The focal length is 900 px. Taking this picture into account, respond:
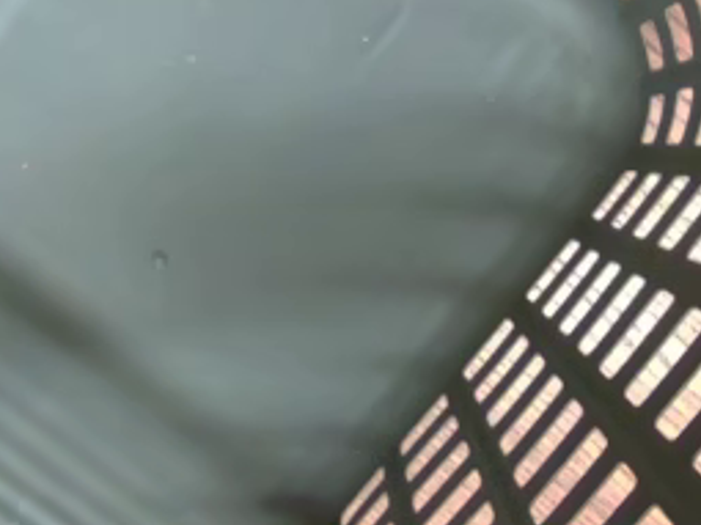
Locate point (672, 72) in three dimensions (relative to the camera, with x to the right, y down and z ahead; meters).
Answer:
(0.109, -0.064, 0.302)

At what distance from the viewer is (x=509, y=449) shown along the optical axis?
25.0cm

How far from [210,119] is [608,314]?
0.173 meters

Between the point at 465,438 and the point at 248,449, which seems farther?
the point at 248,449

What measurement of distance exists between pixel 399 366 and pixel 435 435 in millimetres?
45

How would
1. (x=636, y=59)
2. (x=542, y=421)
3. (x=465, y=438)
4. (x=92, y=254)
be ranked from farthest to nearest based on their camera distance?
(x=92, y=254) > (x=636, y=59) > (x=465, y=438) > (x=542, y=421)

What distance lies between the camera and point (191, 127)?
1.138 ft

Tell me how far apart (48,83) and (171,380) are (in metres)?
0.124

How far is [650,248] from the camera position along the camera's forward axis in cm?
25.8

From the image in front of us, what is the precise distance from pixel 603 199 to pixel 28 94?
22.0cm

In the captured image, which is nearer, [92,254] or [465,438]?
[465,438]

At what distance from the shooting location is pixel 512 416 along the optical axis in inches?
10.37

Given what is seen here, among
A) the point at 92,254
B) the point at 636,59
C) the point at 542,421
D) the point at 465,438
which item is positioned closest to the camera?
the point at 542,421

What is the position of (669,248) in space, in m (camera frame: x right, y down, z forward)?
(0.089, -0.004, 0.246)

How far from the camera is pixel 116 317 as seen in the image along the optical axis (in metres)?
0.355

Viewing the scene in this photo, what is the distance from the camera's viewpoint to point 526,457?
0.776 ft

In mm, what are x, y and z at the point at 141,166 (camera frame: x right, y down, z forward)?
(-80, -37, 349)

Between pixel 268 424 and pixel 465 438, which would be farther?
pixel 268 424

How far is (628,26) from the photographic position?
1.060 ft

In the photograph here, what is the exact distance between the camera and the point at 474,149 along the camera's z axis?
1.120 feet

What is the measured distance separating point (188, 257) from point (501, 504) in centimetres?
17.2

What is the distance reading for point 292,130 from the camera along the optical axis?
0.345 meters

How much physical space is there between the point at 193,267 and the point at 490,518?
16.9cm
